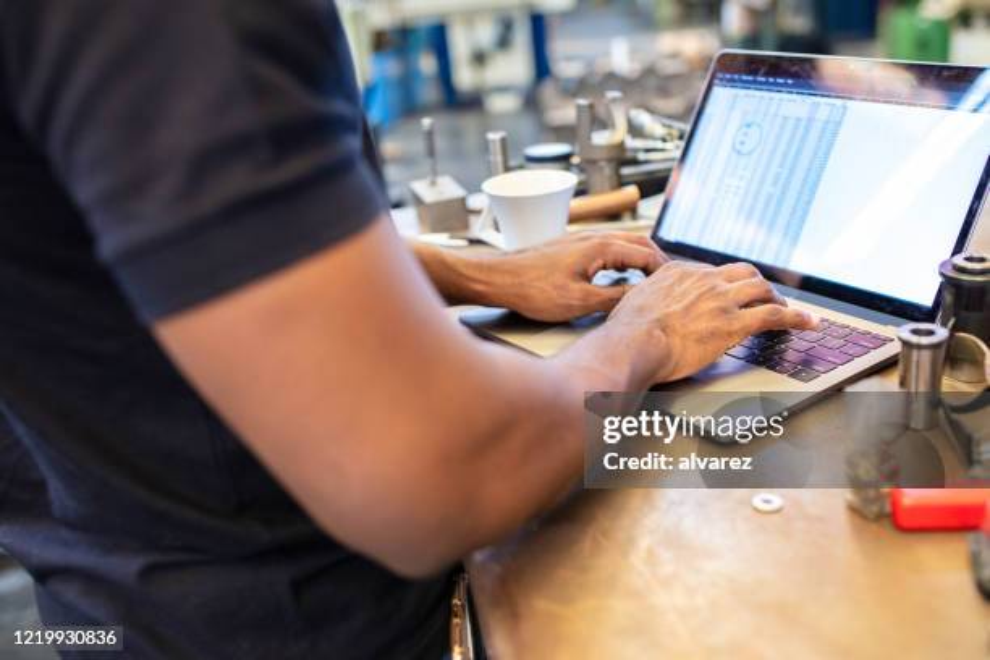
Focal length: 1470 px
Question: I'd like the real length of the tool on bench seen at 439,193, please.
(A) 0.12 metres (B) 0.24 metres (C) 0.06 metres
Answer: (A) 0.12 metres

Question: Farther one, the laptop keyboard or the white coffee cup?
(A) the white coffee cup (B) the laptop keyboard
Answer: (A) the white coffee cup

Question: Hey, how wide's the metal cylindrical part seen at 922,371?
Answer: 0.03 metres

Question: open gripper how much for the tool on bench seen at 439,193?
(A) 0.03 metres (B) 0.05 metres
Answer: (B) 0.05 metres

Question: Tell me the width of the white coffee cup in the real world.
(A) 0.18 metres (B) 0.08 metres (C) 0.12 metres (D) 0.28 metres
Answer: (B) 0.08 metres

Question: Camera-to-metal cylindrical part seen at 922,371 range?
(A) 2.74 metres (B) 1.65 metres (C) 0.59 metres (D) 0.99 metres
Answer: (D) 0.99 metres

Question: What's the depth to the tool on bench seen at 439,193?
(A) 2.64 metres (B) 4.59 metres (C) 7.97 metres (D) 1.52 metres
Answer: (D) 1.52 metres

